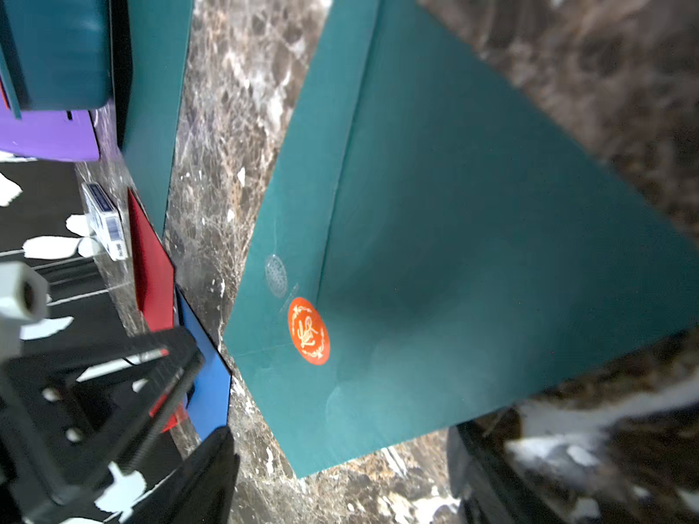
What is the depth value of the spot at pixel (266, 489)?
Roughly 0.247 m from the viewpoint.

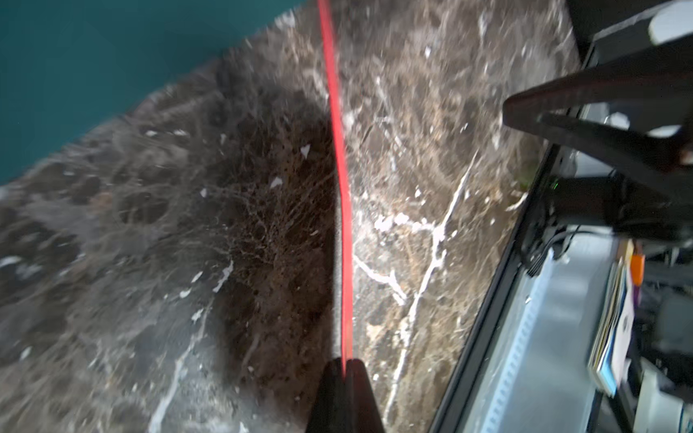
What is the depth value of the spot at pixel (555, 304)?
Roughly 0.433 m from the viewpoint.

